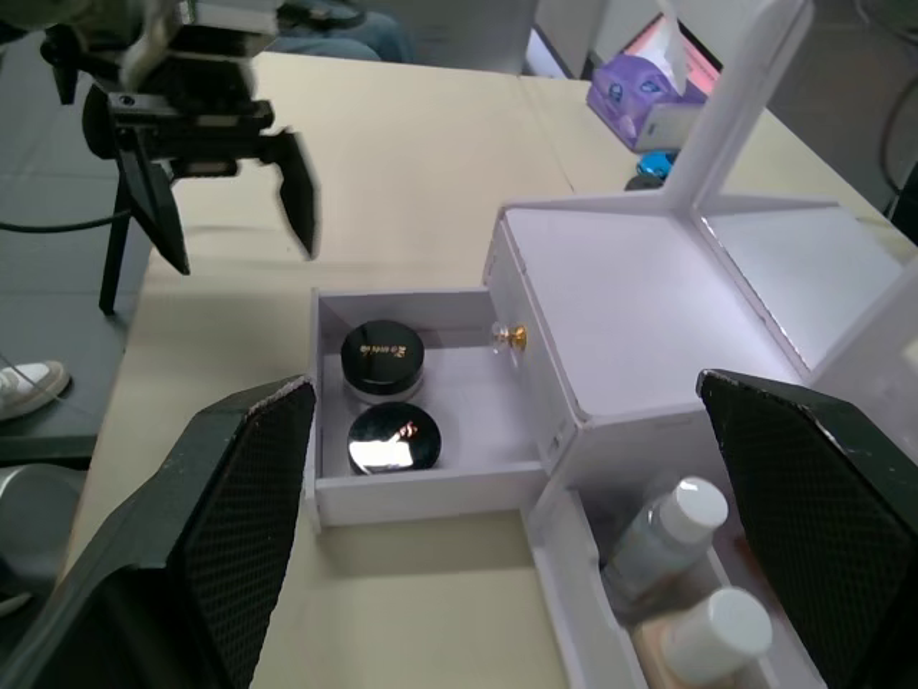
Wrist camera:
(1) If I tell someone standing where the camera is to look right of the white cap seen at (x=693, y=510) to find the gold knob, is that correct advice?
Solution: no
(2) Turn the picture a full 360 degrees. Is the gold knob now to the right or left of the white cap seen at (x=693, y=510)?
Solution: left
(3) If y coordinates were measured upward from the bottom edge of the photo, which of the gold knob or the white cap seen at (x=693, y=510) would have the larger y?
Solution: the gold knob
